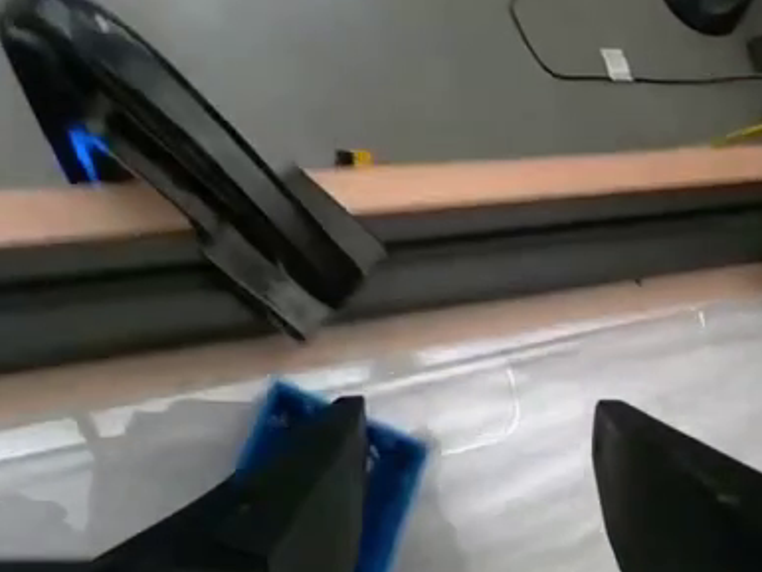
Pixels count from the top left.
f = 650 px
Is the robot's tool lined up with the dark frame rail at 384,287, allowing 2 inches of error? yes
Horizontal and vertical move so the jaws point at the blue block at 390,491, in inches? left: 0.7; down: 0.6
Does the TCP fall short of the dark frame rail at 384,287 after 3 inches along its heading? no
